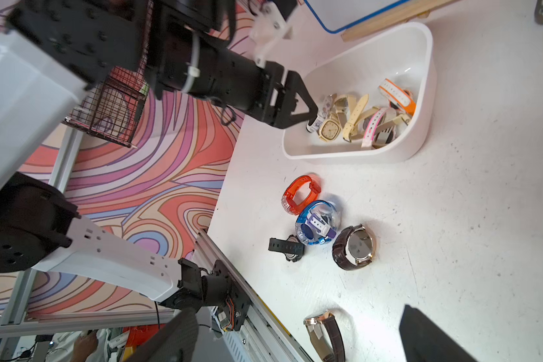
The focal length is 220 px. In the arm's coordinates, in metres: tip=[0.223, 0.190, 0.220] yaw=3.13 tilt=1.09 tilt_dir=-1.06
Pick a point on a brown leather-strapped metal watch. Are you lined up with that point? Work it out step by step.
Brown leather-strapped metal watch: pixel (326, 338)
Spot straight below the gripper: (441, 309)
Gap right in the image ≈ -0.155 m
Gap up in the image ≈ -0.041 m
Image right, in the arm's axes = (cos(yaw), sin(yaw)) = (cos(3.13), sin(3.13)) = (-1.000, 0.012)
Image up, in the arm's axes = (-sin(yaw), cos(yaw)) = (-0.012, -1.000)
Move = gap right × image right + gap up × image up = -0.155 × (-1.000, 0.012) + (-0.041) × (-0.012, -1.000) = (0.155, 0.039) m
Target = tip + move = (0.223, 0.190) + (0.155, 0.039) = (0.378, 0.229) m
Distance to move = √(0.155² + 0.039²) = 0.160 m
Lined up (within 0.02 m)? 0.160 ≥ 0.02, so no
